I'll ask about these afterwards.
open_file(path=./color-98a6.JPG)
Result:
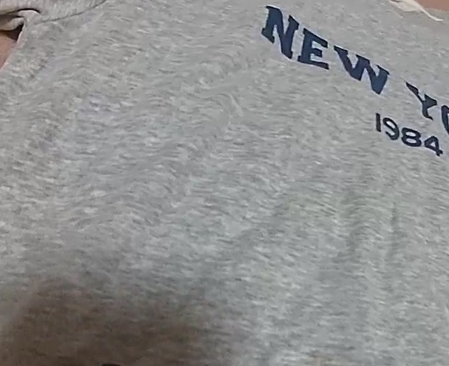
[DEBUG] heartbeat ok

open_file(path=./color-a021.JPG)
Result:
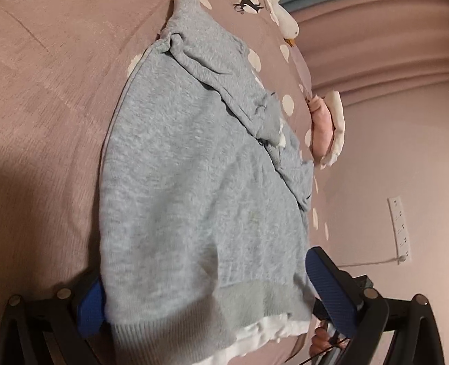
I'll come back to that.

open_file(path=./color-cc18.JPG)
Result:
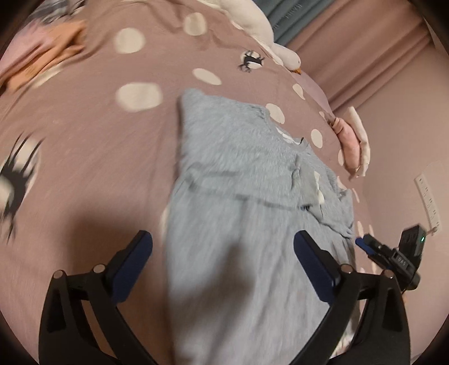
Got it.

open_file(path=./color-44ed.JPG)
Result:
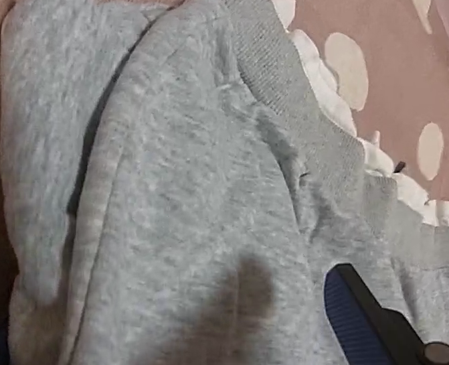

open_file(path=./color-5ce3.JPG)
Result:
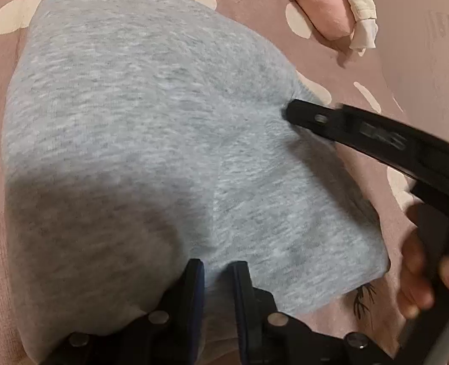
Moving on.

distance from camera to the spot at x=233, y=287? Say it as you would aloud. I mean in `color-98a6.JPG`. six inches
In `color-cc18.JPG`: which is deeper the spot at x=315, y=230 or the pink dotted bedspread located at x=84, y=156 the spot at x=315, y=230
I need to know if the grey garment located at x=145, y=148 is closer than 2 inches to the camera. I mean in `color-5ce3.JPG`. no
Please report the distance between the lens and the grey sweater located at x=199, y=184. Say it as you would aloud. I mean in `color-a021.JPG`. seven inches
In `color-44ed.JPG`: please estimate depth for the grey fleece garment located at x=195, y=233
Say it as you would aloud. five inches
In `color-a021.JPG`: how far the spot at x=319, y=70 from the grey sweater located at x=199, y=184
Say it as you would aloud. sixty-two inches
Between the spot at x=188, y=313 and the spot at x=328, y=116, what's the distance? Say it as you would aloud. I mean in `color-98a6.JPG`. five inches
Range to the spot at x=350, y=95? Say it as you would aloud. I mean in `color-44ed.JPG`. thirteen inches
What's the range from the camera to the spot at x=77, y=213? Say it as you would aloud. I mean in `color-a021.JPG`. three inches
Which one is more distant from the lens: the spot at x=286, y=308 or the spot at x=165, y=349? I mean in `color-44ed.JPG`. the spot at x=286, y=308
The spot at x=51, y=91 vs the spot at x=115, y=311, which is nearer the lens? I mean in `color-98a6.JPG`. the spot at x=115, y=311
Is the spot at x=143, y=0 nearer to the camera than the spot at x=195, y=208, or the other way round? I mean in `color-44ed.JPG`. the spot at x=195, y=208
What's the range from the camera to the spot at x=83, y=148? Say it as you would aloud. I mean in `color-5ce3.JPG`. three inches
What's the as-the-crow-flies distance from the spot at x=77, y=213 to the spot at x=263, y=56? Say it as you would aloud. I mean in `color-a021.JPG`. twenty-two inches
